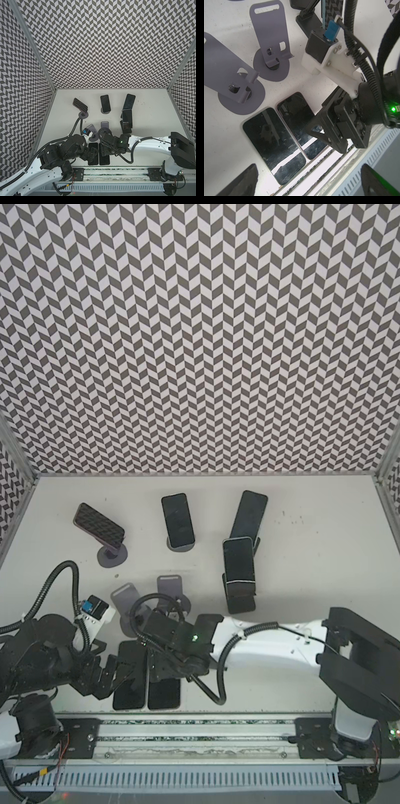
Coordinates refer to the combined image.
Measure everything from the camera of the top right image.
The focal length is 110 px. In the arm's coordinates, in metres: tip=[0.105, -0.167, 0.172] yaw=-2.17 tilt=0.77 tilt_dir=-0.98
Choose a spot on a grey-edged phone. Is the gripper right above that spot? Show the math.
Grey-edged phone: pixel (273, 144)
Going straight down, the gripper lands at: (279, 146)
Gap right in the image ≈ -0.013 m
Gap up in the image ≈ 0.005 m
Image right, in the arm's axes = (cos(yaw), sin(yaw)) = (cos(-2.17), sin(-2.17)) = (-0.564, -0.826)
Image up, in the arm's axes = (-sin(yaw), cos(yaw)) = (0.826, -0.564)
Move = gap right × image right + gap up × image up = -0.013 × (-0.564, -0.826) + 0.005 × (0.826, -0.564) = (0.011, 0.008) m
Target = tip + move = (0.105, -0.167) + (0.011, 0.008) = (0.116, -0.159) m
Length of the move = √(0.011² + 0.008²) = 0.014 m
Lined up (within 0.02 m)? 0.014 < 0.02, so yes
